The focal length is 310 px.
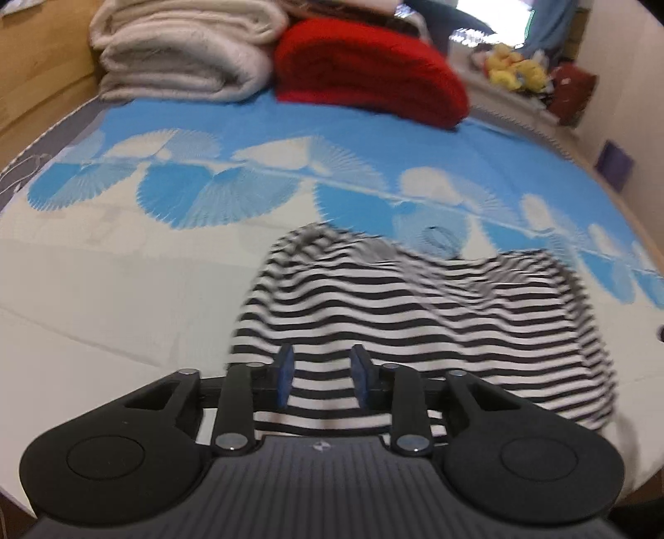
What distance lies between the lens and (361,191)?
485mm

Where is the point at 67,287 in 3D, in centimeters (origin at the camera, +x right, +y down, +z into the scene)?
(-30.9, 1.4, 27.6)

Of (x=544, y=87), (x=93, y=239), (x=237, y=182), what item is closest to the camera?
(x=93, y=239)

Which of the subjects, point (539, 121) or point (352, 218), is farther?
point (539, 121)

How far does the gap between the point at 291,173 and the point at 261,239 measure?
16.1 cm

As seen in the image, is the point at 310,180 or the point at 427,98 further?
the point at 427,98

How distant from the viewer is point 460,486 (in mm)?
44

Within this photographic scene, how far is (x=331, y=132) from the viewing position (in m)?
0.62

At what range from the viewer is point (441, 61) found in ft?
2.15

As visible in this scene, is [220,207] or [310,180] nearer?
[220,207]

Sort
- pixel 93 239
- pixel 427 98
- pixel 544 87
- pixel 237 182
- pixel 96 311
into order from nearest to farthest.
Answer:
pixel 96 311 → pixel 93 239 → pixel 237 182 → pixel 427 98 → pixel 544 87

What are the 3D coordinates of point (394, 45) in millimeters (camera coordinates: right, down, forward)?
(172, -576, 603)

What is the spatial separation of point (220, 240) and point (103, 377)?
21.2cm

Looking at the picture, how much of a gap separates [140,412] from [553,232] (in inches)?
28.84

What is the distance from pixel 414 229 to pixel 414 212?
0.04 meters

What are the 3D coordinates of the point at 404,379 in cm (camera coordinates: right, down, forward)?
(2.5, 3.3, 9.2)

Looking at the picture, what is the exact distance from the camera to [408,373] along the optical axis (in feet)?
0.32

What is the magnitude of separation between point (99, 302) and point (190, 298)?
11.2 centimetres

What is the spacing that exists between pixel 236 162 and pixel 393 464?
0.51 meters

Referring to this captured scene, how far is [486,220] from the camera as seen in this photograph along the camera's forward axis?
50.8 centimetres

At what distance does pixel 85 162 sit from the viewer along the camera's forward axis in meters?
0.44

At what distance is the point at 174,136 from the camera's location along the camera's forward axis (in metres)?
0.53

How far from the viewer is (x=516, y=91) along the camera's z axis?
1.09 meters
